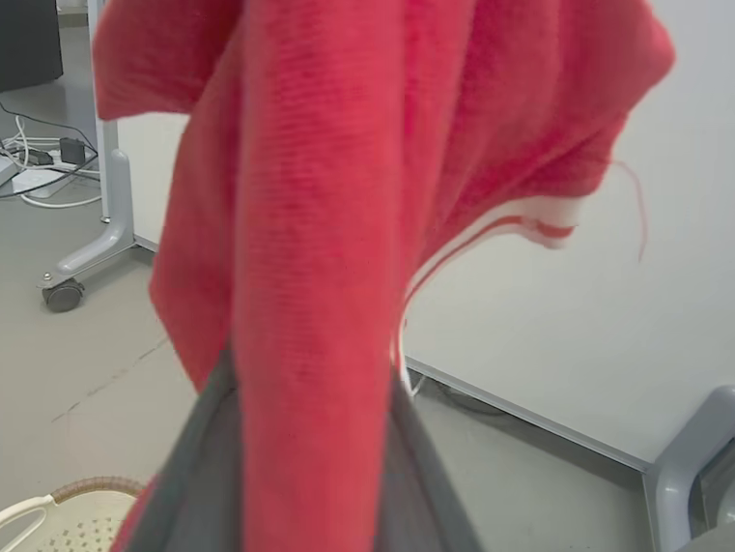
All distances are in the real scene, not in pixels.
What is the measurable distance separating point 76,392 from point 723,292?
83.1cm

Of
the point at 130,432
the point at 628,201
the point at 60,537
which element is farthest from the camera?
the point at 130,432

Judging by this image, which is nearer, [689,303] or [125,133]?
[689,303]

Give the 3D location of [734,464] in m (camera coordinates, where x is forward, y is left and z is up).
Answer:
(0.636, -0.458, -0.236)

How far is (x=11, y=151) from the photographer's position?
114.0 cm

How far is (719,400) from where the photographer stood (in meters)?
0.61

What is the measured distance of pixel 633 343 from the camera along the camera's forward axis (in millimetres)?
619

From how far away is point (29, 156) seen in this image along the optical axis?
1142 millimetres

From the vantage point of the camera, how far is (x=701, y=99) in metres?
0.48

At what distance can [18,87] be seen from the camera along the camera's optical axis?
166.9 centimetres

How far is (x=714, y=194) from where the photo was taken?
20.33 inches

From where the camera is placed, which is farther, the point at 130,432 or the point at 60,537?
the point at 130,432

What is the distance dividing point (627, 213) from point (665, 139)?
84 millimetres

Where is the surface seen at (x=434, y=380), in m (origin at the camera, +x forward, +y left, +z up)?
(0.758, -0.101, -0.161)

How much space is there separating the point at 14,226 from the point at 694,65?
1172 mm

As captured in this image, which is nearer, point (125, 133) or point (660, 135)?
point (660, 135)

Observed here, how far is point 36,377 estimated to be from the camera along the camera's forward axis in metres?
0.65

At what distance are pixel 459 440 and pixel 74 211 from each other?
0.96 m

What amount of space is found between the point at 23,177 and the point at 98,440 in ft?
2.75

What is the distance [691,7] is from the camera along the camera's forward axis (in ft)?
1.49

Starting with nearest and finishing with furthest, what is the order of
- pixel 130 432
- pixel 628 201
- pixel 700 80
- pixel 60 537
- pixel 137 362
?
pixel 60 537 < pixel 700 80 < pixel 628 201 < pixel 130 432 < pixel 137 362

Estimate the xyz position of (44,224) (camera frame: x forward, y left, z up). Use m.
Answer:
(0.959, 0.712, 0.113)

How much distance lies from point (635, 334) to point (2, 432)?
815 millimetres
